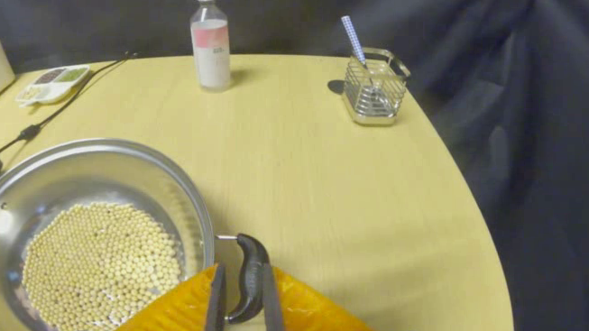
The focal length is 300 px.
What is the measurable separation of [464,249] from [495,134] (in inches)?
24.10

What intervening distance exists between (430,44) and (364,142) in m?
0.381

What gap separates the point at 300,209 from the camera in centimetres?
31.9

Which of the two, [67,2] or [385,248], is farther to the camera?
[67,2]

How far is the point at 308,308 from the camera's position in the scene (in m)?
0.108

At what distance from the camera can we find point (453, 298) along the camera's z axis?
0.244m

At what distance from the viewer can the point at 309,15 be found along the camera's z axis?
54.1cm

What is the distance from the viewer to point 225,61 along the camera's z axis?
453mm

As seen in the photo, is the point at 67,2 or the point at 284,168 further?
the point at 67,2

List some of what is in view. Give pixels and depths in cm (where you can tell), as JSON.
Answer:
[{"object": "pot handle", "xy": [250, 275]}, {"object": "table", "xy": [358, 198], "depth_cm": 33.6}, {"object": "small tray", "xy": [52, 86], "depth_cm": 43.5}]

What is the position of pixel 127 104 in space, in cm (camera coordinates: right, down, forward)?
(-29.0, -12.1, 44.0)

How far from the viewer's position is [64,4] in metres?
0.426

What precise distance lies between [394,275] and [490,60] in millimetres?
668

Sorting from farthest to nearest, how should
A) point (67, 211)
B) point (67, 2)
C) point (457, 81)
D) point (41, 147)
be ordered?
point (457, 81) > point (67, 2) > point (41, 147) > point (67, 211)

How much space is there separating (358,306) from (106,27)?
76.9cm

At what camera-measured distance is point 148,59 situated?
1.887 feet

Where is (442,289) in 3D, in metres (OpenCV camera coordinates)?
(0.159, 0.145, 0.252)

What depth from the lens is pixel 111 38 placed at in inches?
21.09
